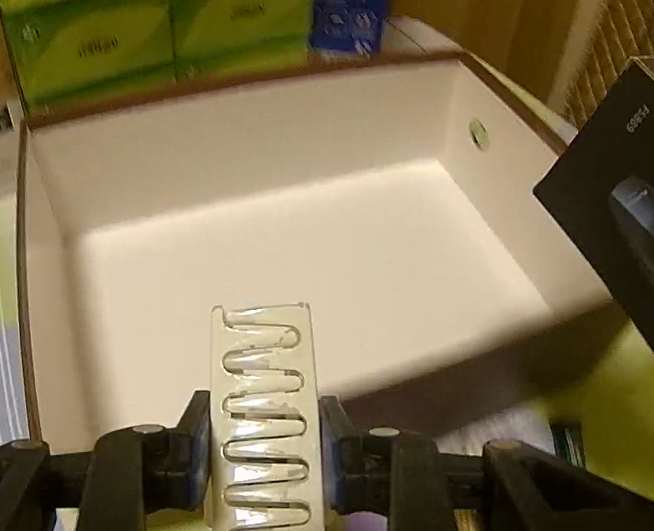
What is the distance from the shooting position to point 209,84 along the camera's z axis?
1.180 ft

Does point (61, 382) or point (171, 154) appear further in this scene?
point (171, 154)

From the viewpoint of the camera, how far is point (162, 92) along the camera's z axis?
1.145 ft

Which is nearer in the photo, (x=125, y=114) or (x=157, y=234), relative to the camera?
(x=125, y=114)

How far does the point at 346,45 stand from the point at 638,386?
41.2cm

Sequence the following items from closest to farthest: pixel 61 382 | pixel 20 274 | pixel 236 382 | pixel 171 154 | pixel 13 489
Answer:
pixel 13 489, pixel 236 382, pixel 20 274, pixel 61 382, pixel 171 154

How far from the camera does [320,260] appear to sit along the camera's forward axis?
0.415 metres

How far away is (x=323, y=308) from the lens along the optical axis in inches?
15.16

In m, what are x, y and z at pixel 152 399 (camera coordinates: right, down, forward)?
(-0.107, 0.083, 0.325)

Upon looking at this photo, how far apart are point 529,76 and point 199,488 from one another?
109.7 centimetres

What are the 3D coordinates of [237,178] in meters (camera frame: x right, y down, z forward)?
(-0.070, -0.069, 0.429)

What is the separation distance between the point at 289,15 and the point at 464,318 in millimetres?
304

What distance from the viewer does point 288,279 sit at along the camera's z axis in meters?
0.399

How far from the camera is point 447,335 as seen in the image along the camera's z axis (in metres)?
0.379

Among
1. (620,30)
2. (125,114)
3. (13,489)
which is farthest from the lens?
(620,30)

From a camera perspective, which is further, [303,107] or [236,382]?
[303,107]

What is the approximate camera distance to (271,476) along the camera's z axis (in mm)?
126

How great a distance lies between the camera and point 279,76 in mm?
377

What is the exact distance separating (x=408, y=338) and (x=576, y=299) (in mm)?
127

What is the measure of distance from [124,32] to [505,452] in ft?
1.378

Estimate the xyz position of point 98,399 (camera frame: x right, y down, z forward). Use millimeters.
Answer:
(-141, 84, 319)

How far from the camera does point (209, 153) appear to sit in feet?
1.318

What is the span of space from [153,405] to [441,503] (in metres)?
0.280
